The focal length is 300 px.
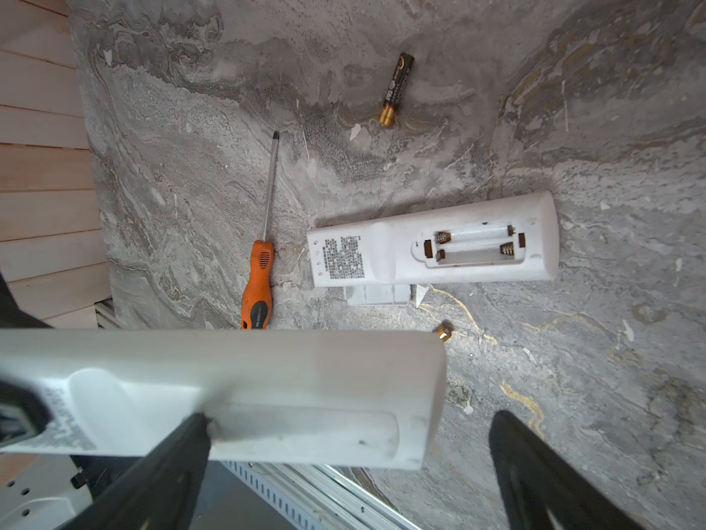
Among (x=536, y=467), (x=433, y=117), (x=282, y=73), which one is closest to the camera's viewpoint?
(x=536, y=467)

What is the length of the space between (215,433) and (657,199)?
23.0 centimetres

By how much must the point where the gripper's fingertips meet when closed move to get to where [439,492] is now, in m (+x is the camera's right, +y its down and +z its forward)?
(0.081, 0.143, 0.177)

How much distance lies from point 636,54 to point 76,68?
2.086ft

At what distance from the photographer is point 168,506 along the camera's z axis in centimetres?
7.5

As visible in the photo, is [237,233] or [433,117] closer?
[433,117]

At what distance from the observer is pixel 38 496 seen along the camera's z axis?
11.20 inches

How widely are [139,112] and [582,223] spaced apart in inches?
18.84

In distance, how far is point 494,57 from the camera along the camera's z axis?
180 mm

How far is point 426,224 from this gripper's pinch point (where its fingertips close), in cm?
14.2

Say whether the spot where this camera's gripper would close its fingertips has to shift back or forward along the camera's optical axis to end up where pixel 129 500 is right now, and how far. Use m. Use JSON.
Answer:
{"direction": "back", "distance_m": 0.033}

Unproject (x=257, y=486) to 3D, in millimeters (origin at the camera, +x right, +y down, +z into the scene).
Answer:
(-135, 292, 420)

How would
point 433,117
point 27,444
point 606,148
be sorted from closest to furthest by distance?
point 27,444
point 606,148
point 433,117

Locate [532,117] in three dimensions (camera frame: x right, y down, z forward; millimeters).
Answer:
(107, -83, 177)

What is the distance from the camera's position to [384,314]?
25.9 centimetres

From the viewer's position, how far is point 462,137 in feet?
0.650

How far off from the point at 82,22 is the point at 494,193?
566 millimetres

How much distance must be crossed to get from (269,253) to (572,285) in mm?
248

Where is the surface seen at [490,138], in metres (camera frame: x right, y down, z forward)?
(0.088, -0.076, 0.190)

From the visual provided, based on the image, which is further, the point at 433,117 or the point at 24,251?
the point at 24,251

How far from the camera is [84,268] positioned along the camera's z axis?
0.558 meters

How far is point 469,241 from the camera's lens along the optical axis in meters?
0.199

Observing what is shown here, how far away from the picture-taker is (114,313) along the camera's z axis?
54.6cm

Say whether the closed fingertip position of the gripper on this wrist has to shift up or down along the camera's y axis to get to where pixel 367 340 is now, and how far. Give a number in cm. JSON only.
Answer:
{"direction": "up", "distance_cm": 2.7}

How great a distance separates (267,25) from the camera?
251 mm

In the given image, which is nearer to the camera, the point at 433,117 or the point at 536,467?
the point at 536,467
